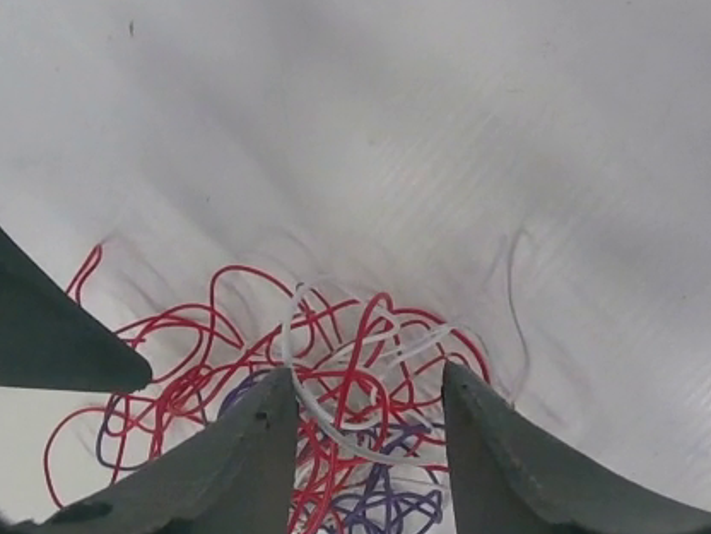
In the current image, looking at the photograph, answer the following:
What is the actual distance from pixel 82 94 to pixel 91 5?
1.65 inches

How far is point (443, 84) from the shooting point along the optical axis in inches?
10.09

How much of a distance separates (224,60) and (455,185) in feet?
0.393

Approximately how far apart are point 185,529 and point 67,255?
310 millimetres

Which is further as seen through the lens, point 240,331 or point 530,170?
point 240,331

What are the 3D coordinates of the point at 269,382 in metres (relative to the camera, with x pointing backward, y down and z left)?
(-0.132, 0.023, 0.017)

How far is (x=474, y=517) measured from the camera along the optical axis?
0.337 ft

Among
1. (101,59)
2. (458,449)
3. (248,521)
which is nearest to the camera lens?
(248,521)

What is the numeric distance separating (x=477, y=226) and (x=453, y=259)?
0.051ft

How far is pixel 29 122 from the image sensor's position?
350mm

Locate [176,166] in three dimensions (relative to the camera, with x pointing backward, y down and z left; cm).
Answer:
(-31.2, -4.6, 8.2)

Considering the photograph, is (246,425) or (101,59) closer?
(246,425)

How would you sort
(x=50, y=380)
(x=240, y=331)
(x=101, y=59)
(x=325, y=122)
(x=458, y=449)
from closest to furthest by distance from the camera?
(x=458, y=449), (x=50, y=380), (x=325, y=122), (x=240, y=331), (x=101, y=59)

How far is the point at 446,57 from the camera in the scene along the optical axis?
0.255 metres

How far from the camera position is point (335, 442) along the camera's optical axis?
0.906ft

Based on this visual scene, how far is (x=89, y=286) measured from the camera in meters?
0.338

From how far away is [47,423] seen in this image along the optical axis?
0.358 m

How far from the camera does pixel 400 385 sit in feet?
0.880

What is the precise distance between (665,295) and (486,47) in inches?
4.34

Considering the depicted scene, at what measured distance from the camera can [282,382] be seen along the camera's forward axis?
0.436ft

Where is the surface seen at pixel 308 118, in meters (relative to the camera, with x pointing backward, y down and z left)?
(-0.281, -0.061, 0.019)

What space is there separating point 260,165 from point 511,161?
0.109 meters
